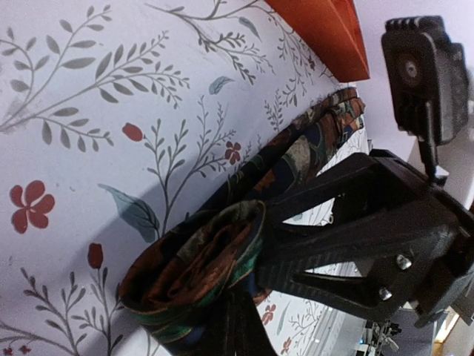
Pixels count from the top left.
* **range to the orange tray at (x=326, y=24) from gripper tips:** 0.24 m
* **the fabric at (x=172, y=287) distance (gripper tips):** 0.03 m
